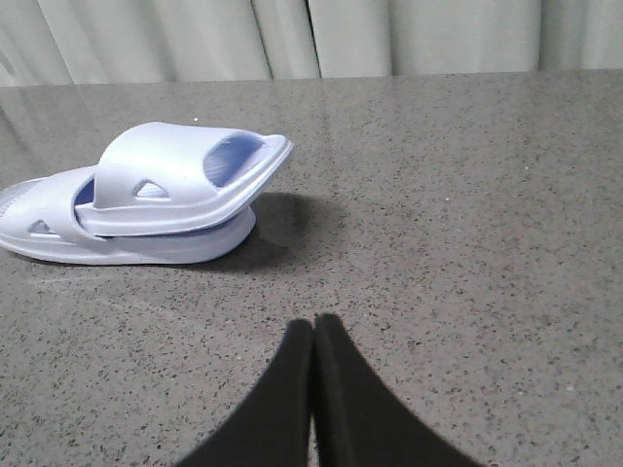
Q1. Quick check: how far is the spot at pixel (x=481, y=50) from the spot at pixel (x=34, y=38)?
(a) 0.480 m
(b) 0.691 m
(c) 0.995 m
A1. b

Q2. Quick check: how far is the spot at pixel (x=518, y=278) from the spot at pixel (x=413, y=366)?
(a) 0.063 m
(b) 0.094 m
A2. b

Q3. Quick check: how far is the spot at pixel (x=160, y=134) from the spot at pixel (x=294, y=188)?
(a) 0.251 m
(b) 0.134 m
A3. b

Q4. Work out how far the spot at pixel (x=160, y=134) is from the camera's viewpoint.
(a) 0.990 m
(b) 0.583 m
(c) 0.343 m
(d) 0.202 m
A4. c

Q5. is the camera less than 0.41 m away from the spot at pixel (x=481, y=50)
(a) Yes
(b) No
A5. b

